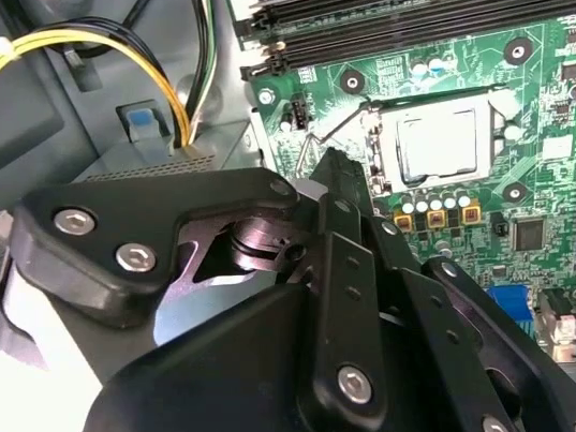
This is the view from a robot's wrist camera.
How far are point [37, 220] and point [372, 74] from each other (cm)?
16.8 centimeters.

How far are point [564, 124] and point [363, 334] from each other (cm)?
18.6 centimeters.

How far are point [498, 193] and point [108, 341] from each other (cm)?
21.3 centimeters.

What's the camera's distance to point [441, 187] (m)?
0.224 meters.

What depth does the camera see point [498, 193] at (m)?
0.224 meters.

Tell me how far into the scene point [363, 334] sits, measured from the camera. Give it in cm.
7.4 centimeters.

